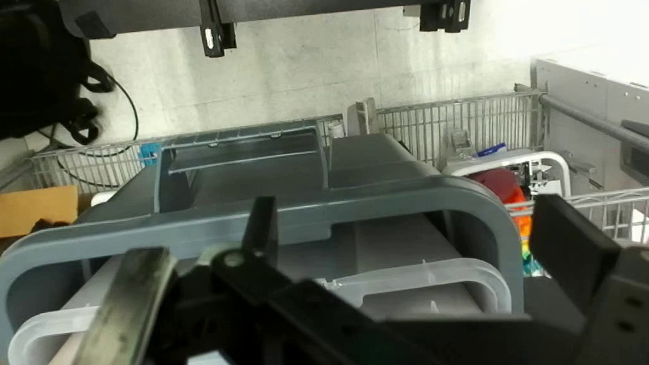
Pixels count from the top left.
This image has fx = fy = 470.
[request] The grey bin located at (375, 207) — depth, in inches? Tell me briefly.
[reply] The distance between the lens and the grey bin located at (375, 207) is 12.8in.
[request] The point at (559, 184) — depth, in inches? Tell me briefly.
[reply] The distance between the lens and the point at (559, 184) is 41.4in.
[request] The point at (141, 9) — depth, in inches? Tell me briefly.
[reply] The distance between the lens and the point at (141, 9) is 19.5in.
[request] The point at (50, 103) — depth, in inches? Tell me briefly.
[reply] The distance between the lens and the point at (50, 103) is 43.1in.
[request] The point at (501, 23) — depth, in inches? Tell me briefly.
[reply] The distance between the lens and the point at (501, 23) is 46.0in.
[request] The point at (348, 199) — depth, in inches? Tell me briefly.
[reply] The distance between the lens and the point at (348, 199) is 12.8in.
